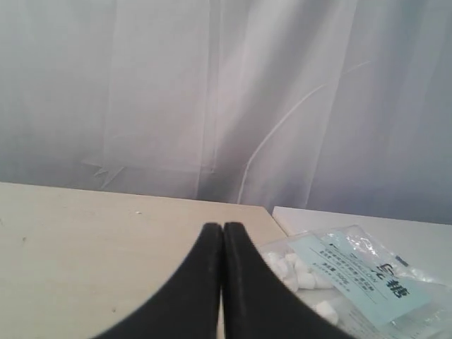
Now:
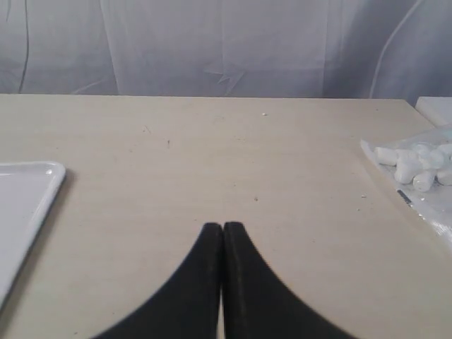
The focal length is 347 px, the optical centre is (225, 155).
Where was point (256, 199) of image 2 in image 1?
[113, 310]
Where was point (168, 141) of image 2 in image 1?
[23, 238]
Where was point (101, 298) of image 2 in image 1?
out of view
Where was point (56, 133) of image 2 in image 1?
out of view
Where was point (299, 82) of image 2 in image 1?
[177, 182]
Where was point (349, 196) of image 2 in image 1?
hidden
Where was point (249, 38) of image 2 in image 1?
[132, 137]
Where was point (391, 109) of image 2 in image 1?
[253, 215]
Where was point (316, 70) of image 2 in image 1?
[192, 173]
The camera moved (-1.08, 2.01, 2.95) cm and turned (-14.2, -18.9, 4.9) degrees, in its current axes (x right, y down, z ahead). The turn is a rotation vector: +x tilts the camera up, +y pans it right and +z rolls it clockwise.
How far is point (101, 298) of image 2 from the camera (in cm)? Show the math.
Same point in image 1: out of view, so can't triangulate
Depth by eye: about 30.0 cm
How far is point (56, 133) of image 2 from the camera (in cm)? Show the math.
Same point in image 1: out of view, so can't triangulate
Depth by eye: about 55.8 cm
